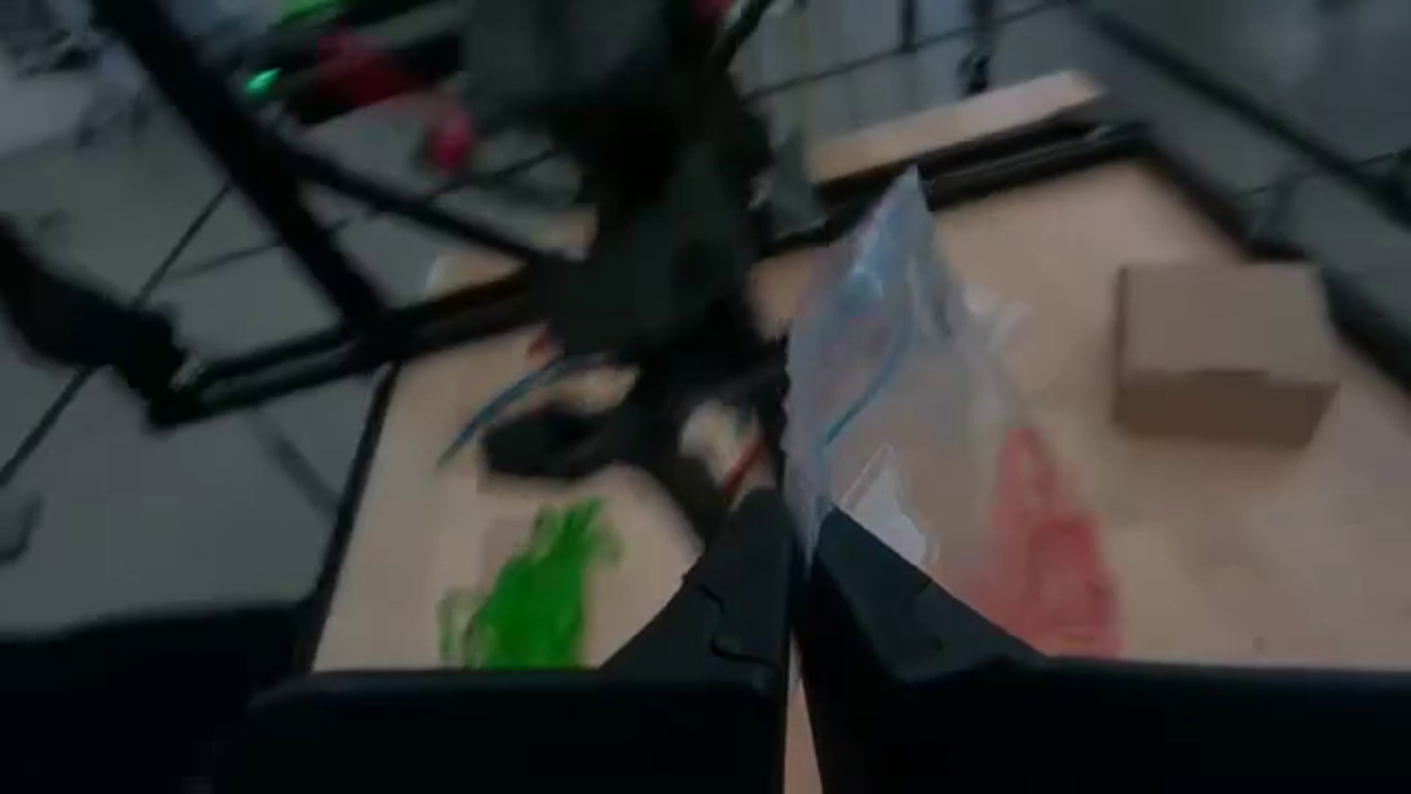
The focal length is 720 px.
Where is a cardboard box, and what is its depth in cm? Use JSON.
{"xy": [1226, 342], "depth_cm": 41.6}
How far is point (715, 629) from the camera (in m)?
0.064
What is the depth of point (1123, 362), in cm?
43.1
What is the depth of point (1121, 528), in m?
0.413
